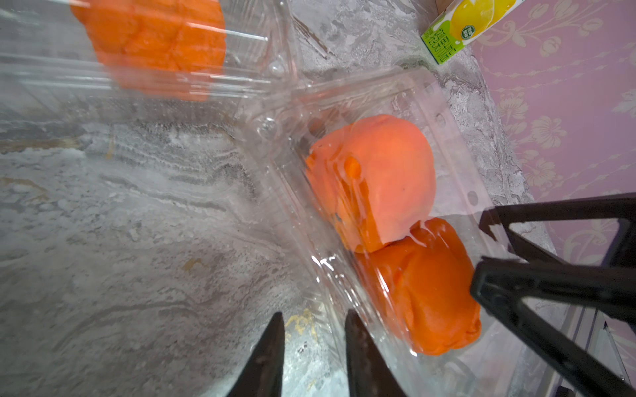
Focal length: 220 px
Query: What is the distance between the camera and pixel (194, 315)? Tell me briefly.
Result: The range from the camera to pixel (194, 315) is 11.5 centimetres.
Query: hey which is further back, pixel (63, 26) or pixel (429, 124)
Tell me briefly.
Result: Comparing pixel (429, 124) and pixel (63, 26), the more distant object is pixel (429, 124).
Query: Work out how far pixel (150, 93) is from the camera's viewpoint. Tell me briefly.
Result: The distance from the camera to pixel (150, 93) is 12.7 centimetres.
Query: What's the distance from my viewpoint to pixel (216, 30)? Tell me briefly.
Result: The distance between the lens and pixel (216, 30) is 11.1 centimetres.
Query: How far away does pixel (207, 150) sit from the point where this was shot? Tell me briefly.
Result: Pixel (207, 150) sits 13.6 centimetres from the camera.
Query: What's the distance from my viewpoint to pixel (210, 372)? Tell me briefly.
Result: Measured from the camera, pixel (210, 372) is 11.3 centimetres away.
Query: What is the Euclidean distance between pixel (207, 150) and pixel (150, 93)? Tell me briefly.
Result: Pixel (207, 150) and pixel (150, 93) sit about 4.1 centimetres from each other.
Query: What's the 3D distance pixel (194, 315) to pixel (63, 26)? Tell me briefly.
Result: A string stretched from pixel (194, 315) to pixel (63, 26) would measure 15.5 centimetres.
